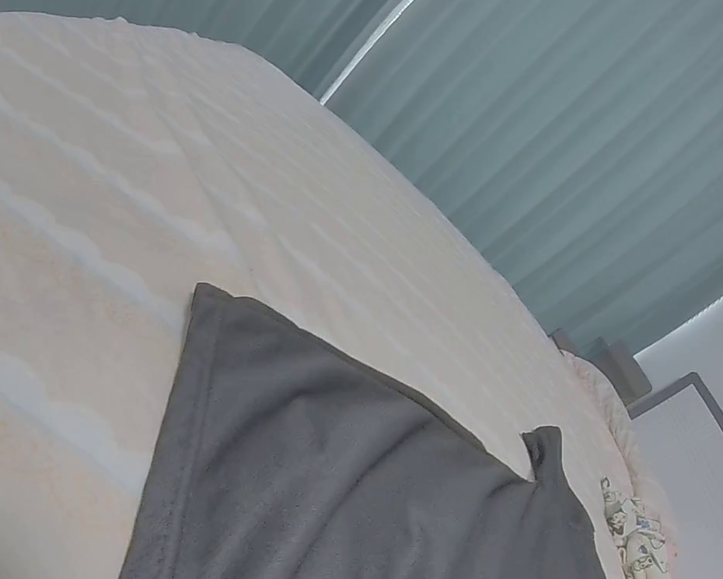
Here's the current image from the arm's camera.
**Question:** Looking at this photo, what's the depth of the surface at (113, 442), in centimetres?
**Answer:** Around 10.8 cm

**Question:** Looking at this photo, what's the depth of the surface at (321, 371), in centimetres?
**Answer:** Around 21.1 cm

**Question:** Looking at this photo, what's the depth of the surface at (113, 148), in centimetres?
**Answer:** Around 24.5 cm

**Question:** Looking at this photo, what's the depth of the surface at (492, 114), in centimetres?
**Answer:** Around 149.8 cm

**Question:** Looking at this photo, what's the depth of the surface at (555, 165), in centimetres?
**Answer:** Around 157.4 cm

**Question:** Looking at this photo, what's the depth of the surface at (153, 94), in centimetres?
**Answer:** Around 36.3 cm

